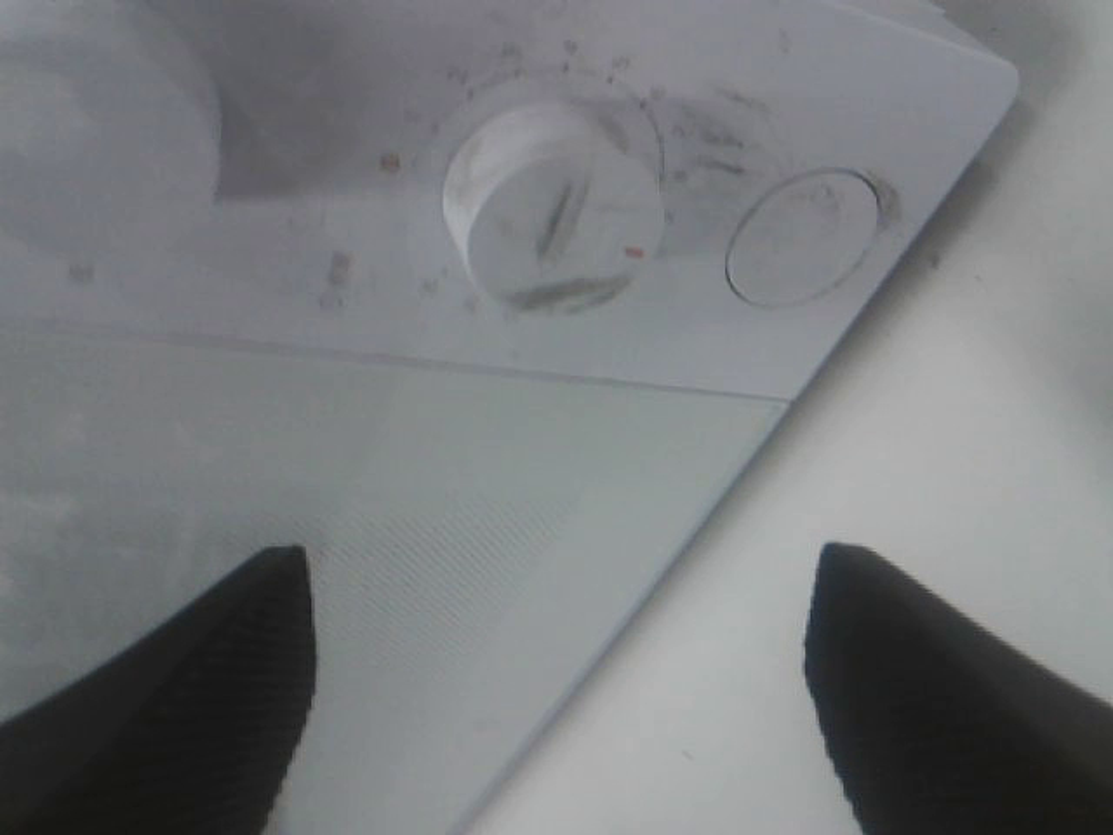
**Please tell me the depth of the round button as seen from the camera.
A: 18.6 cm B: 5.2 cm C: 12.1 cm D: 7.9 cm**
A

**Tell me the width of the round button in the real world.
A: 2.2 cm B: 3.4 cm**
B

